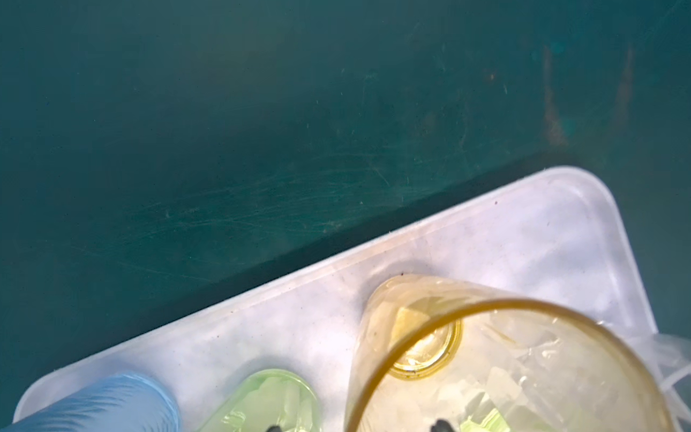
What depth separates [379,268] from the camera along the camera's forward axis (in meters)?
0.221

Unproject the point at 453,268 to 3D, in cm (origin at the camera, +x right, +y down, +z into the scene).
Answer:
(6.8, 3.2, 22.1)

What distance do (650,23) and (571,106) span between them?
7.0 centimetres

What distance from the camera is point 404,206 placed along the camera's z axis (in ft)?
0.741

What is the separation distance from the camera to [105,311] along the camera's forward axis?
0.225m

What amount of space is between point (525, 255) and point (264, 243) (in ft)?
0.539

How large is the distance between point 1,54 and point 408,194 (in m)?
0.261

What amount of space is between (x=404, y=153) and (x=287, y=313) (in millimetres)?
118

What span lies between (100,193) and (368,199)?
16.5 centimetres

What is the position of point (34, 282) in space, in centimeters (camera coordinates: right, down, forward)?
(-19.2, 3.8, 22.6)

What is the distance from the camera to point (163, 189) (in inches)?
8.91

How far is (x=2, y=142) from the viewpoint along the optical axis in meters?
0.227

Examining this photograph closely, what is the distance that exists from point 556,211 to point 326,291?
0.498 feet

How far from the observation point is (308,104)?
226 mm

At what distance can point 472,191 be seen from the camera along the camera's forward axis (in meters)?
0.226

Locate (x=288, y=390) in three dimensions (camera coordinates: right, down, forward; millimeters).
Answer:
(-34, 99, 214)

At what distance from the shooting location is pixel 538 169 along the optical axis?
224mm

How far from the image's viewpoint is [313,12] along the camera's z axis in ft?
0.745
